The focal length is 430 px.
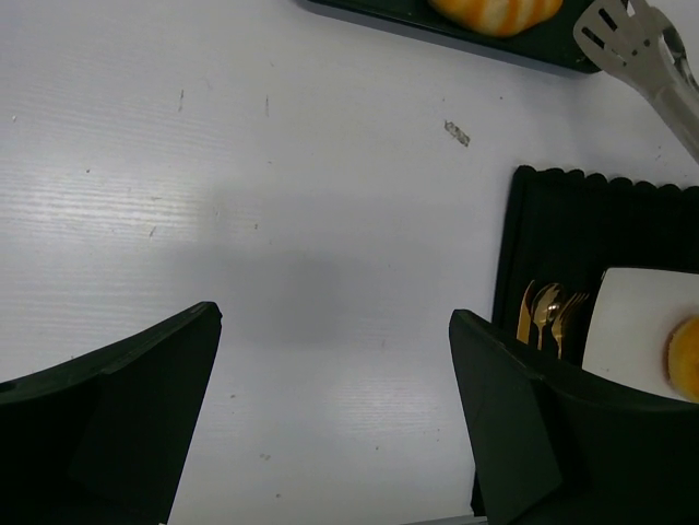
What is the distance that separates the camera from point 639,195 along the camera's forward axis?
46.4cm

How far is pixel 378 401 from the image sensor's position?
402 millimetres

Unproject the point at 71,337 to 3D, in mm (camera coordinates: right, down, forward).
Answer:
(-208, 53, 318)

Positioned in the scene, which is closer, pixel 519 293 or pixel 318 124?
pixel 318 124

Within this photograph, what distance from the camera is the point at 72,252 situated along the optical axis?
12.28 inches

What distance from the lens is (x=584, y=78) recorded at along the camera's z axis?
0.433 m

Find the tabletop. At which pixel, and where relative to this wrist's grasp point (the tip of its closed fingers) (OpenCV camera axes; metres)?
[164,164], offset (-0.135, -0.094, 0.175)

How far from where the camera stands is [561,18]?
16.42 inches

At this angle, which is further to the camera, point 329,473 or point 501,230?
point 501,230

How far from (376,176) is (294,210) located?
0.079m

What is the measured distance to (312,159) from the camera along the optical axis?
14.11 inches

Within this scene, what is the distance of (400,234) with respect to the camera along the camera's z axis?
39.0 centimetres

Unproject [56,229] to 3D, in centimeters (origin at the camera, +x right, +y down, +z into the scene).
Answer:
(-21.2, -2.7, 30.7)

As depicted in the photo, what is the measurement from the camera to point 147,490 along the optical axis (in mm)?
99

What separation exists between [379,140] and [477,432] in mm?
300

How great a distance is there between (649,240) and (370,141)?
0.339m

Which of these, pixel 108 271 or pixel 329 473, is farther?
pixel 329 473

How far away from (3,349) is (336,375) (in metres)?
0.254
